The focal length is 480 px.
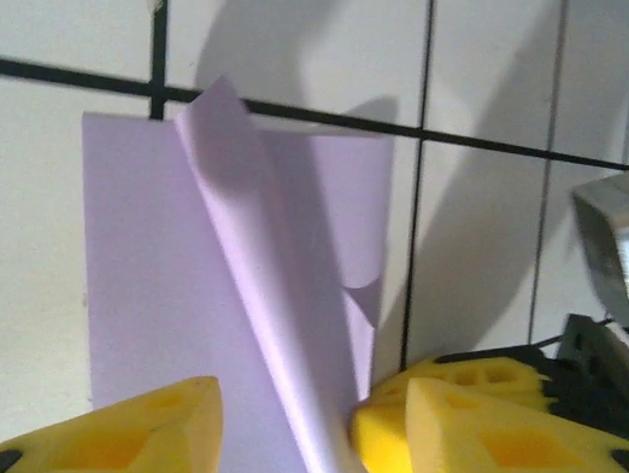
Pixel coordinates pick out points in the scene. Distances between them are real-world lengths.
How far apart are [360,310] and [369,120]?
6.6 cm

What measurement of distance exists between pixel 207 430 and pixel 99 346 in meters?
0.046

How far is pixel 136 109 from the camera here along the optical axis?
11.2 centimetres

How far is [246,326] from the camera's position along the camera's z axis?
0.458 feet

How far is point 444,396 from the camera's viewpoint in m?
0.081

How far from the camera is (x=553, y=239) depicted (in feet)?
0.830

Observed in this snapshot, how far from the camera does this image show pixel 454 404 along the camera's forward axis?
0.079 meters

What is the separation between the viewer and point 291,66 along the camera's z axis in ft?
0.449

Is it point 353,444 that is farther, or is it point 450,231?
point 450,231

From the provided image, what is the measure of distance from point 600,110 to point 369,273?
19.5 cm

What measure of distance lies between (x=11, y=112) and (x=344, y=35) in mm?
96

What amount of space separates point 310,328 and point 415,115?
85 millimetres

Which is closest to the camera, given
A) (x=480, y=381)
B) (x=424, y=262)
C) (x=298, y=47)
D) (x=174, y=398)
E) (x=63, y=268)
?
(x=174, y=398)

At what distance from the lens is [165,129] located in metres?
0.117

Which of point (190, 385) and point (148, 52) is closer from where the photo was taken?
point (190, 385)

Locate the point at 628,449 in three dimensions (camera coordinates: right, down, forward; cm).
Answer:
(4.3, 2.9, 6.6)

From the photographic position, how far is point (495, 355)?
0.177m

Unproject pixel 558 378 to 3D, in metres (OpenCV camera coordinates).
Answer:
(0.080, 0.046, 0.157)

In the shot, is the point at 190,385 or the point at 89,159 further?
the point at 89,159

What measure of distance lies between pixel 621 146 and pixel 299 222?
25.0 cm

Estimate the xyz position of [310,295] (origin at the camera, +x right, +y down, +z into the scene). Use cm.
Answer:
(-0.1, 1.9, 15.3)

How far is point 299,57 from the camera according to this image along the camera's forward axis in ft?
0.454

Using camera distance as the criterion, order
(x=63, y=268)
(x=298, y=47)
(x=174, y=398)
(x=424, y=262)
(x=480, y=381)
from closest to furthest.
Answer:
(x=174, y=398) → (x=63, y=268) → (x=298, y=47) → (x=480, y=381) → (x=424, y=262)
